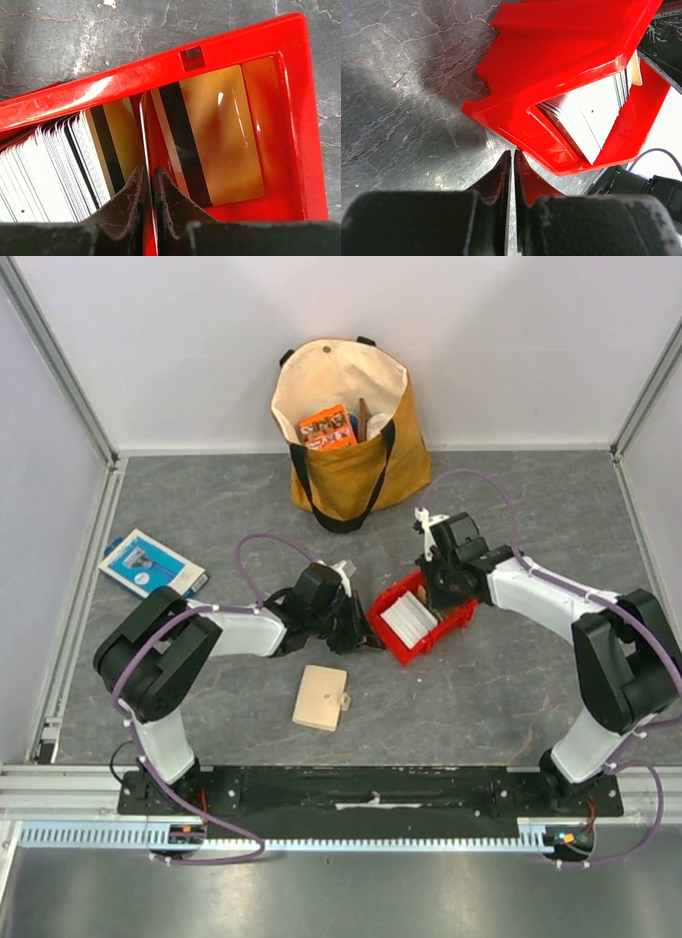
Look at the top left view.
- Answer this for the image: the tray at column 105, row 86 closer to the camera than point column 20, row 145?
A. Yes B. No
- A
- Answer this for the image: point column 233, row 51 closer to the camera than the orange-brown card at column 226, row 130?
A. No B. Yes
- B
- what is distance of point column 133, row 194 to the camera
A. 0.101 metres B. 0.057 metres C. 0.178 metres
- A
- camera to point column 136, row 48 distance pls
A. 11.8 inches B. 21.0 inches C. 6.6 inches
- C
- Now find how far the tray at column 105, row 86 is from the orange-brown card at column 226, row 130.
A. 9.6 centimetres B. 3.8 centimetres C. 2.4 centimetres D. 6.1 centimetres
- A
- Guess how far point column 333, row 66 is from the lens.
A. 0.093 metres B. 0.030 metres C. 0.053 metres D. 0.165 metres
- D
